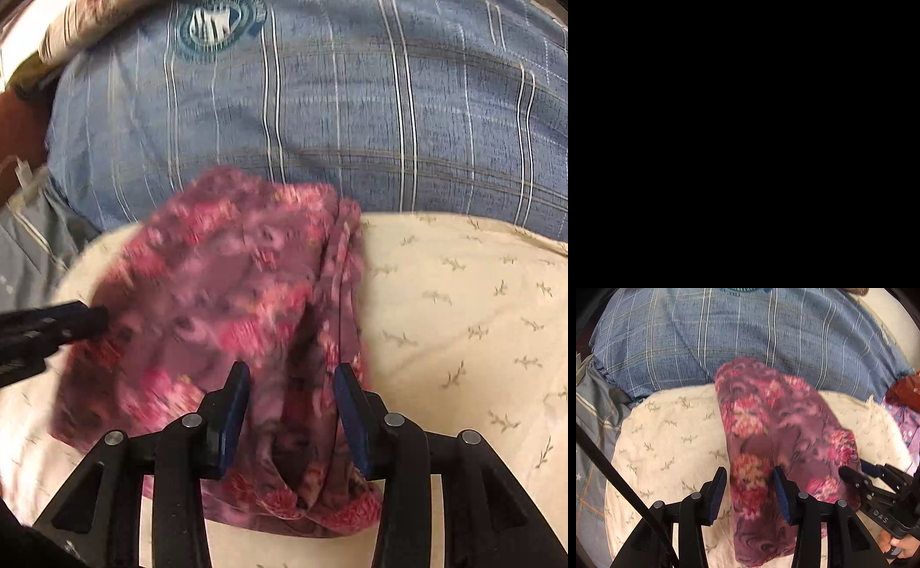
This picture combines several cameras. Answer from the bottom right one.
Does the point at (837,377) sit beyond the 200 millimeters mark from the camera? Yes or no? Answer: Yes.
What's the depth of the point at (704,524) in this frame? A rough figure will do. Answer: About 60 millimeters.
Who's farther from the camera here, the point at (709,511) or the point at (811,368)? Answer: The point at (811,368).
